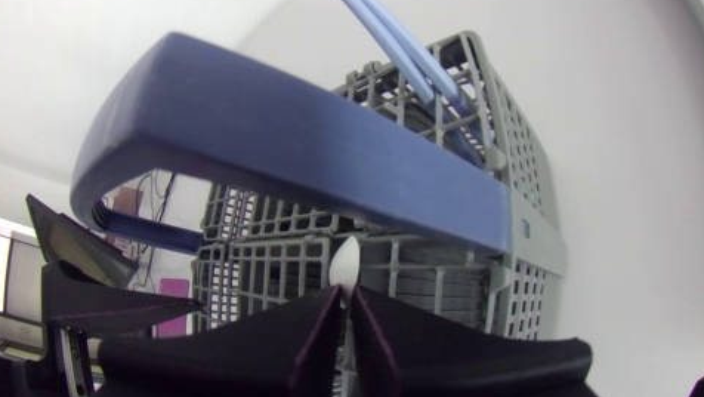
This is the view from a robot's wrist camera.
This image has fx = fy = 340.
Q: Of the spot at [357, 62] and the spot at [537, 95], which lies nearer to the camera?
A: the spot at [537, 95]
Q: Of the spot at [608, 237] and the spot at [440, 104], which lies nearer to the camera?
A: the spot at [440, 104]
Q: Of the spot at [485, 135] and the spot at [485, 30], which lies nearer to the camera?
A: the spot at [485, 135]
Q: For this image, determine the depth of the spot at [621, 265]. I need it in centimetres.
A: ~14.0 cm
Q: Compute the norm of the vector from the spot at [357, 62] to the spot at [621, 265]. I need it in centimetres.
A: ~33.0 cm
